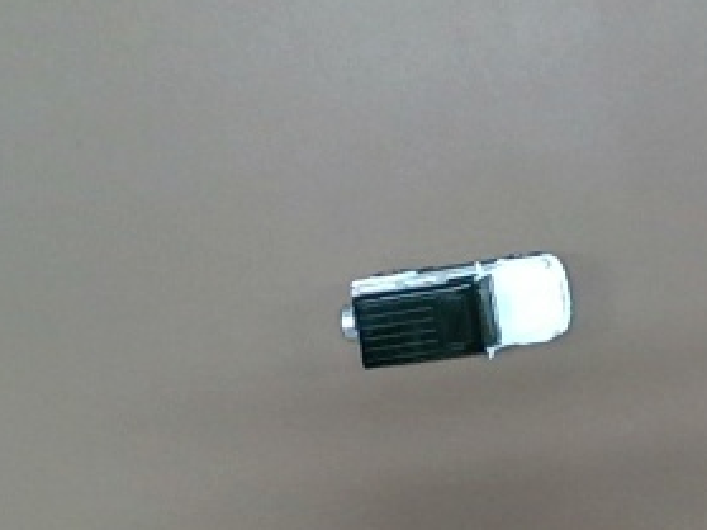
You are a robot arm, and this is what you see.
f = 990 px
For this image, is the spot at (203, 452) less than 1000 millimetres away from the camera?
yes

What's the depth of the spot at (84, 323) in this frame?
632 millimetres

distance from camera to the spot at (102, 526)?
650 millimetres

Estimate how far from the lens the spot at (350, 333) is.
579 millimetres

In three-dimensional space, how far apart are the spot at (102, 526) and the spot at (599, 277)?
350 millimetres

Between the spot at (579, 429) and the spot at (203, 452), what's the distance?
234 millimetres

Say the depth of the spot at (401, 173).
588 millimetres

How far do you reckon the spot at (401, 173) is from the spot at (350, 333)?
99 millimetres

